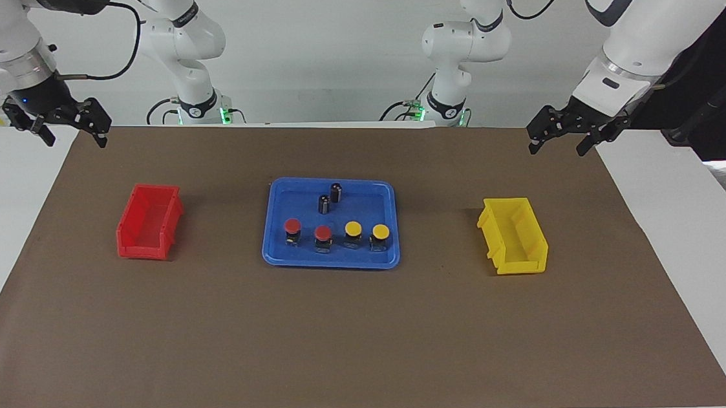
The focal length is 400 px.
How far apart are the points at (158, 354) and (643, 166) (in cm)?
142.2
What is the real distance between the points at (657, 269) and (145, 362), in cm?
122.2
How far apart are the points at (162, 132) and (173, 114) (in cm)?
18.0
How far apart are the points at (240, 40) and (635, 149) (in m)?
1.483
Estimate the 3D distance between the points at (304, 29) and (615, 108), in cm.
132.5
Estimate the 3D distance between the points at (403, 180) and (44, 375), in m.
0.958
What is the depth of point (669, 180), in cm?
116.4
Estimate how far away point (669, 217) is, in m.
1.078
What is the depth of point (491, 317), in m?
0.897
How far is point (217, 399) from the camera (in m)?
0.792
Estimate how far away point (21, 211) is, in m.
1.042
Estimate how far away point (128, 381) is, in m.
0.808
